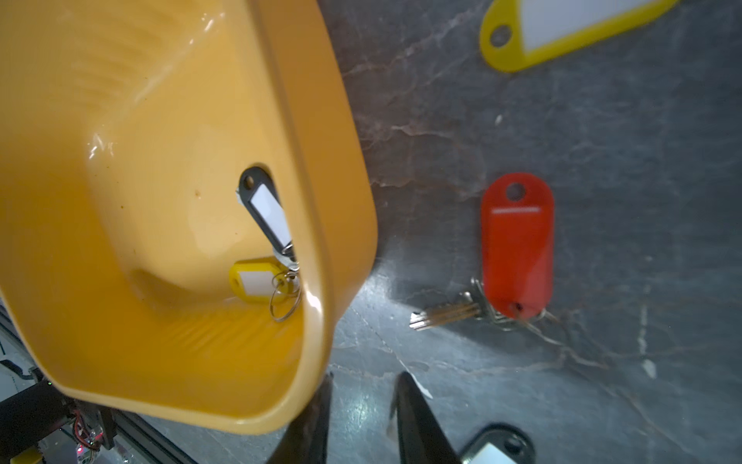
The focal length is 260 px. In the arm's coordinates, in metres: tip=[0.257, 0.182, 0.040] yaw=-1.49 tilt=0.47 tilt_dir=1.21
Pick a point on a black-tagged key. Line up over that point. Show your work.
Black-tagged key: pixel (265, 209)
Where the gripper would land: (395, 325)
Error right in the picture ~ -0.063 m
Error up in the picture ~ 0.049 m
Picture right, in the arm's axes = (cos(yaw), sin(yaw)) = (cos(-1.49), sin(-1.49)) = (0.081, -0.997)
Picture up, in the arm's axes = (-sin(yaw), cos(yaw)) = (0.997, 0.081)
Move = error right * picture right + error up * picture up = -0.063 * (0.081, -0.997) + 0.049 * (0.997, 0.081) = (0.044, 0.067) m
Target = tip + move = (0.257, 0.182) + (0.044, 0.067) = (0.301, 0.249) m
Distance to move = sqrt(0.044**2 + 0.067**2) = 0.080 m
Lined up to begin with (within 0.02 m)? 0.080 >= 0.02, so no
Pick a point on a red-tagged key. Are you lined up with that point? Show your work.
Red-tagged key: pixel (518, 244)
Where the gripper would land: (395, 325)
Error right in the picture ~ 0.045 m
Error up in the picture ~ 0.045 m
Picture right, in the arm's axes = (cos(yaw), sin(yaw)) = (cos(-1.49), sin(-1.49)) = (0.081, -0.997)
Picture up, in the arm's axes = (-sin(yaw), cos(yaw)) = (0.997, 0.081)
Move = error right * picture right + error up * picture up = 0.045 * (0.081, -0.997) + 0.045 * (0.997, 0.081) = (0.049, -0.041) m
Target = tip + move = (0.257, 0.182) + (0.049, -0.041) = (0.306, 0.141) m
Distance to move = sqrt(0.049**2 + (-0.041)**2) = 0.064 m
Lined up (within 0.02 m)? 0.064 >= 0.02, so no
